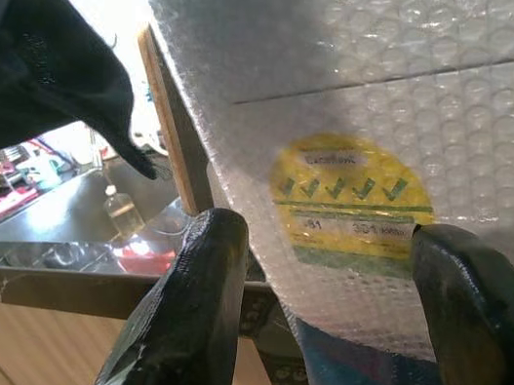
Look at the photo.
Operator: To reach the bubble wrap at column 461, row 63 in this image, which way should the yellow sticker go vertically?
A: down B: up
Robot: B
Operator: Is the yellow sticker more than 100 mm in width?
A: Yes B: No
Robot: B
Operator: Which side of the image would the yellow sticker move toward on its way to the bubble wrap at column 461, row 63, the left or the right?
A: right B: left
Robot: A
